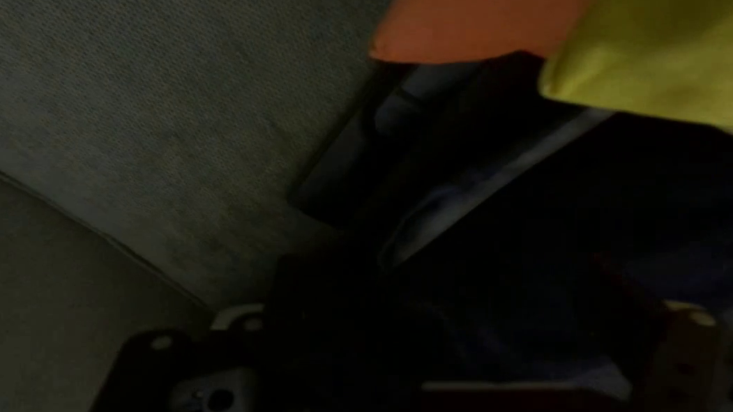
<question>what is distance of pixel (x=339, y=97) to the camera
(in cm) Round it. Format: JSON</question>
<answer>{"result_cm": 34}</answer>
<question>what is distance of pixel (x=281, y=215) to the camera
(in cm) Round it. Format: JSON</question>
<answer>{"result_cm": 39}</answer>
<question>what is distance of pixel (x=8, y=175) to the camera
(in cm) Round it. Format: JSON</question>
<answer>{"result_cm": 35}</answer>
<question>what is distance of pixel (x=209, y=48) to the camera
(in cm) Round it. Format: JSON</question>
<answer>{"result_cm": 31}</answer>
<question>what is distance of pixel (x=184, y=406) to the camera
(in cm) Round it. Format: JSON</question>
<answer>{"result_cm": 11}</answer>
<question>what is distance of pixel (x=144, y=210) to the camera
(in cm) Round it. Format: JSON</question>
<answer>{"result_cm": 38}</answer>
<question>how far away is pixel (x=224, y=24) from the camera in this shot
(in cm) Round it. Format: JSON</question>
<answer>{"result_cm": 31}</answer>
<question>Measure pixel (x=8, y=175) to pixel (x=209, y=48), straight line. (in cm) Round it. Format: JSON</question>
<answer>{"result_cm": 18}</answer>
